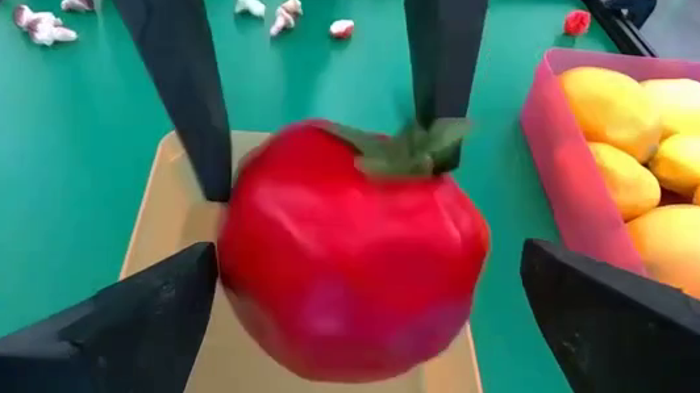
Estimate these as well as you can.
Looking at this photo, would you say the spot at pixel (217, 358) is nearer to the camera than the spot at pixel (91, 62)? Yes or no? Yes.
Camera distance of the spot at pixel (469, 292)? 0.098 metres, roughly.
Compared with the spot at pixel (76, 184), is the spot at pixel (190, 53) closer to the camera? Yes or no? Yes.
